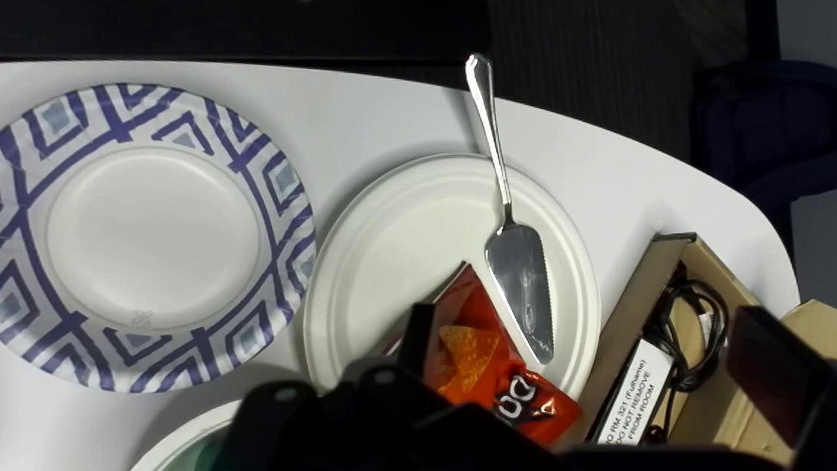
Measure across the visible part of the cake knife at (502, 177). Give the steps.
True size ≈ 20.5 cm
Edge pixels: (483, 55), (530, 349)
Size in pixels = √((530 - 483)² + (349 - 55)²) = 298 px
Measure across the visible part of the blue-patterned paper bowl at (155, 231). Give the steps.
True size ≈ 14.6 cm
Edge pixels: (156, 85), (156, 391)
Size in pixels = 391 - 85 = 306 px
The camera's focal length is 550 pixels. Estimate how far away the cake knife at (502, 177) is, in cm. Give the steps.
Depth = focal length × true size / size in pixels = 550 × 20.5 / 298 = 37.8 cm
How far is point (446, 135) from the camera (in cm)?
38.1
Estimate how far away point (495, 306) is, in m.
0.360
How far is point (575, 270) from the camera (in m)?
0.408
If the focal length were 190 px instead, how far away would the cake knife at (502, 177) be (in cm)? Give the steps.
Depth = focal length × true size / size in pixels = 190 × 20.5 / 298 = 13.1 cm
